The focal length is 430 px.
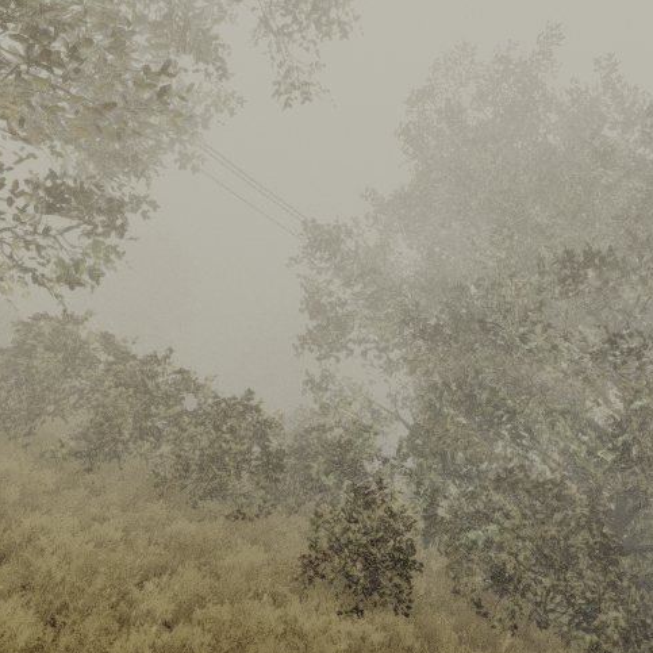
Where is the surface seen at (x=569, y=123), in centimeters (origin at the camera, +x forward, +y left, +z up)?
(1180, -720, 598)

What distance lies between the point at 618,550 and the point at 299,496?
8483mm

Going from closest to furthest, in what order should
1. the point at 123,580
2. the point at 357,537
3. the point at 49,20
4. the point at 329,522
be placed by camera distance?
the point at 49,20, the point at 123,580, the point at 357,537, the point at 329,522

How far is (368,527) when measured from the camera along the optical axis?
8145 mm

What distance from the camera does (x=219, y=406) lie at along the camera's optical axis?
11.7m

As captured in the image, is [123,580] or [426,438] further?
[426,438]

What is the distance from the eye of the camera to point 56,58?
4604 millimetres

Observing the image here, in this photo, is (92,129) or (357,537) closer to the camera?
(357,537)

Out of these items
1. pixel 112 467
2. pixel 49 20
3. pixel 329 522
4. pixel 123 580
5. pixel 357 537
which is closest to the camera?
pixel 49 20

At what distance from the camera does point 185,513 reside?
402 inches

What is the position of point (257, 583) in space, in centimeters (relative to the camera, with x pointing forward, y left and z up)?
(751, 108, -419)

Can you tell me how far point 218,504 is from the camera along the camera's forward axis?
37.7ft

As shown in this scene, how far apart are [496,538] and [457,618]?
162 cm

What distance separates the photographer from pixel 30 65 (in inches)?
195

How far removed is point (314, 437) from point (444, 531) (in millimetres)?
4719

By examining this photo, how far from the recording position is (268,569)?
7.58 meters

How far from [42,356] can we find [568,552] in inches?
526

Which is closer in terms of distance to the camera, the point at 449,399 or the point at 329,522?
the point at 329,522

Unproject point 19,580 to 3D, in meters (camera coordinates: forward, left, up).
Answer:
(5.82, 3.68, -3.06)

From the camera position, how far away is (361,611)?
23.3ft

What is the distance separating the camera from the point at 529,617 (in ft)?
29.7

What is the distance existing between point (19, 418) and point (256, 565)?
824 centimetres
